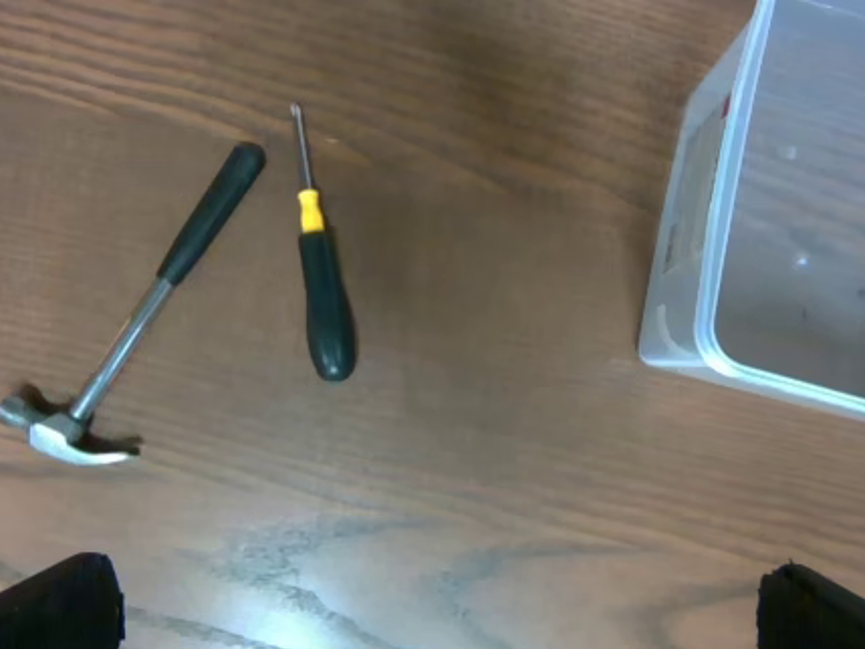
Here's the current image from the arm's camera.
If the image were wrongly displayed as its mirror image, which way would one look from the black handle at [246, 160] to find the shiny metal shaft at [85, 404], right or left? right
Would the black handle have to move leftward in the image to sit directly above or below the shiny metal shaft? yes
